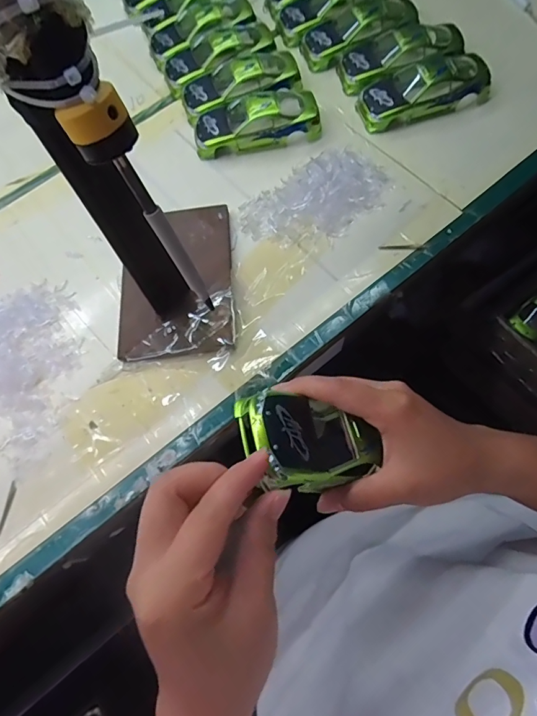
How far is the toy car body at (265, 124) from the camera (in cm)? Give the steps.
Edges: (193, 133), (318, 110)
True span ~ 13.0 cm
Span in pixels = sqrt((318 - 193)**2 + (133 - 110)**2) = 127 px
Focal length ~ 430 px
Distance from the camera = focal length * true span / span in pixels = 430 * 13.0 / 127 = 44.0 cm
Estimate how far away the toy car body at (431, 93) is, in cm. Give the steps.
Edges: (356, 109), (489, 69)
True span ~ 14.3 cm
Span in pixels = sqrt((489 - 356)**2 + (109 - 69)**2) = 139 px
Distance from the camera = focal length * true span / span in pixels = 430 * 14.3 / 139 = 44.2 cm
